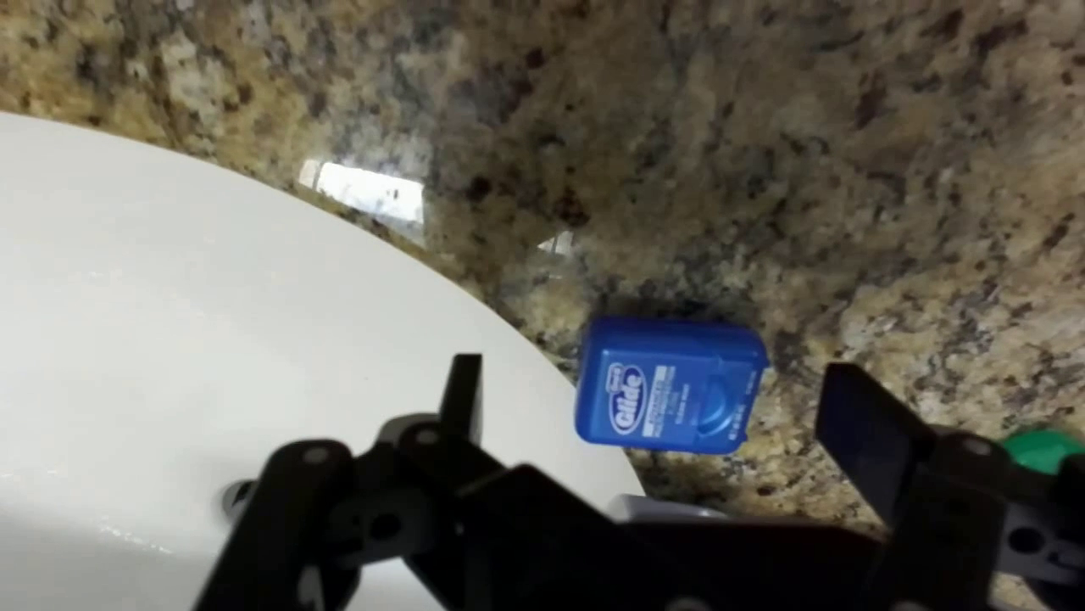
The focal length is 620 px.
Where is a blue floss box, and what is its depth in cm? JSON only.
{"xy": [674, 386], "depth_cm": 17.7}
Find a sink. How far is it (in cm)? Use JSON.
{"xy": [212, 297], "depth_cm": 18.9}
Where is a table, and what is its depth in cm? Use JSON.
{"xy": [848, 153], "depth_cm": 16.2}
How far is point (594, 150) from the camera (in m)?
0.162
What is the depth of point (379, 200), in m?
0.169
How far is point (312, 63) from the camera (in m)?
0.153
